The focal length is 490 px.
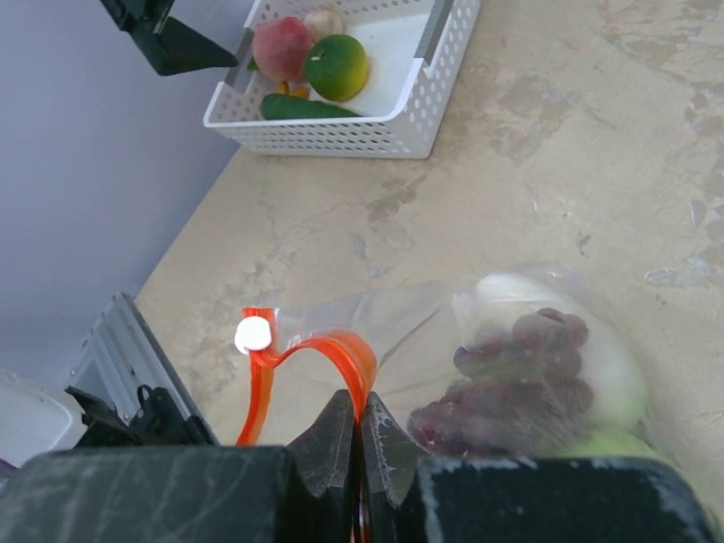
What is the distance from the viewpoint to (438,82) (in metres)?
0.480

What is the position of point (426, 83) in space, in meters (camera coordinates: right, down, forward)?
(0.061, -0.176, 0.462)

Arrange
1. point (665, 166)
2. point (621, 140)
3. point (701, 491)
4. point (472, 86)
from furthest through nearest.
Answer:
1. point (472, 86)
2. point (621, 140)
3. point (665, 166)
4. point (701, 491)

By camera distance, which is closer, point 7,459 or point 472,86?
point 7,459

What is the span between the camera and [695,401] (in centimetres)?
31.5

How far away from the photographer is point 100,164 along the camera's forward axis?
62.0 centimetres

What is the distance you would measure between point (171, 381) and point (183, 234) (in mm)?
211

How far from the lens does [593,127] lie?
417mm

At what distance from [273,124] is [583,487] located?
1.754ft

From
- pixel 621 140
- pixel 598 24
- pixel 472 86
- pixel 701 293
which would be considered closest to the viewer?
pixel 701 293

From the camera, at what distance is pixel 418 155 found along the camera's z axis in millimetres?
494

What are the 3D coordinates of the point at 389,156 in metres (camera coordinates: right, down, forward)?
(0.029, -0.120, 0.517)

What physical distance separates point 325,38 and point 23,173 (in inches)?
15.19

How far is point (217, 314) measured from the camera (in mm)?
598

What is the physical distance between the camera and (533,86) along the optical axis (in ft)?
1.520

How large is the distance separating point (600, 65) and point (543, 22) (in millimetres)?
86

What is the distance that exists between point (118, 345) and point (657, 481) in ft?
2.438

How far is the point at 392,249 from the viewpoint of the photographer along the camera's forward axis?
19.23 inches

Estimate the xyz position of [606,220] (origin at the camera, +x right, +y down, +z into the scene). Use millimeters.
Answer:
(192, -40, 385)

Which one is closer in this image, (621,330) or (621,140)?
(621,330)

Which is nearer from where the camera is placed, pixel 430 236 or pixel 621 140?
pixel 621 140

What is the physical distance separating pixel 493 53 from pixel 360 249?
24.1cm

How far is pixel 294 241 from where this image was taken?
568mm
